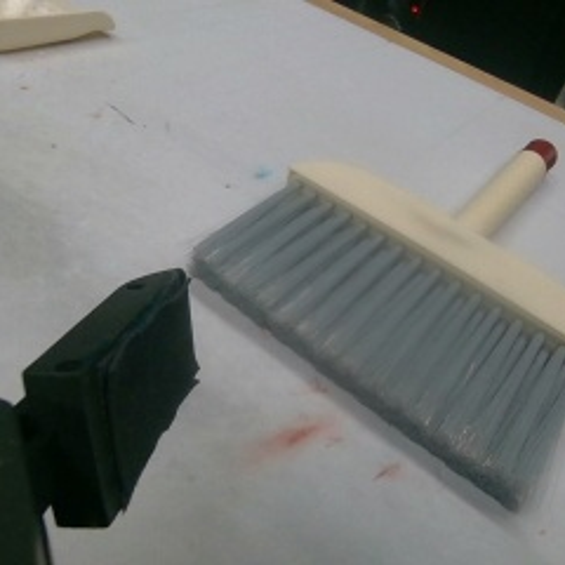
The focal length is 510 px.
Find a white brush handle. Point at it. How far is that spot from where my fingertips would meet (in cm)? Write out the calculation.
Where the fingertips would meet: pixel (383, 312), depth ≈ 11.2 cm
White brush handle: pixel (514, 182), depth ≈ 28.9 cm
Ahead = object depth - fingertip depth = 28.9 - 11.2 = 17.7 cm
Right of the fingertips ≈ 8.8 cm
Down from the fingertips ≈ -6.3 cm
Distance = √(ahead² + right² + down²) = √(17.7² + 8.8² + (-6.3)²) = 20.7 cm
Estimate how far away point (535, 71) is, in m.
1.658
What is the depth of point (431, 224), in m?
0.229
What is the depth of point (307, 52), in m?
0.406
